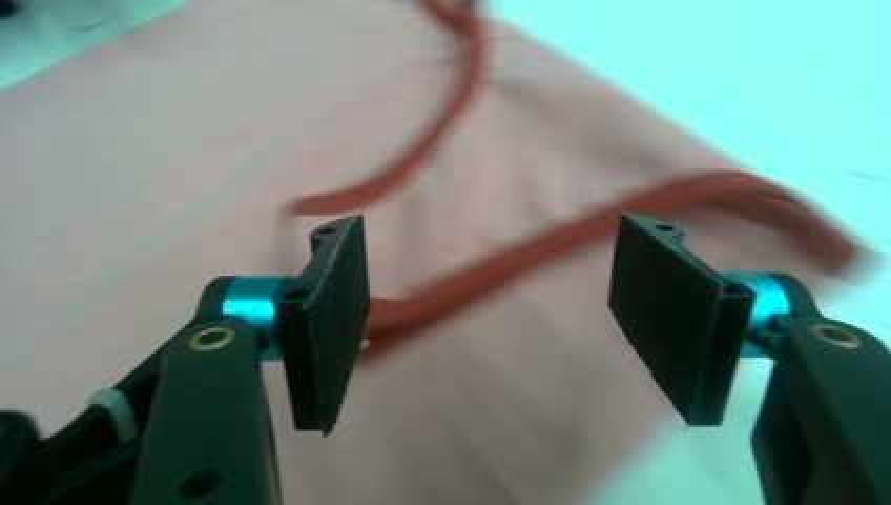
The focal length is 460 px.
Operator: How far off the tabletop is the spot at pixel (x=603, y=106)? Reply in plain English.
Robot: It's 0 mm up.
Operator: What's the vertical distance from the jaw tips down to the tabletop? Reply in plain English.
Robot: The tips are 27 mm up.
